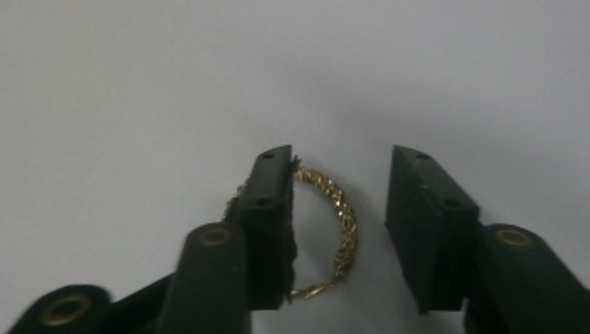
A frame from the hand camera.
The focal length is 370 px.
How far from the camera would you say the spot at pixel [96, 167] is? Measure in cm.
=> 14.2 cm
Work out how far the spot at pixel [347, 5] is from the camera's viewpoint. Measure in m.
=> 0.158 m
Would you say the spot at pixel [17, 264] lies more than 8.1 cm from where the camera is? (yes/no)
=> Yes
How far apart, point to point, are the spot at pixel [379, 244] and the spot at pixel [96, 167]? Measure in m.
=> 0.108 m
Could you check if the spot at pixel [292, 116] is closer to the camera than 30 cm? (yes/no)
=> Yes
